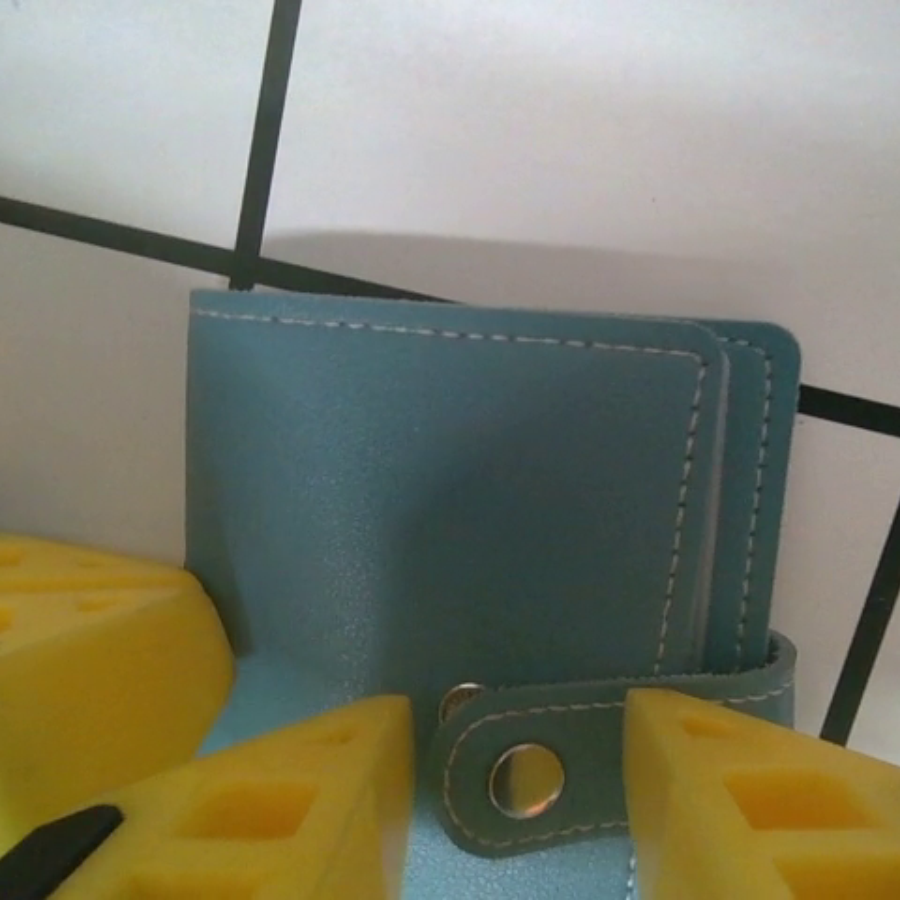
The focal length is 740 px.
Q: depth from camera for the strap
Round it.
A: I'd estimate 9 centimeters.
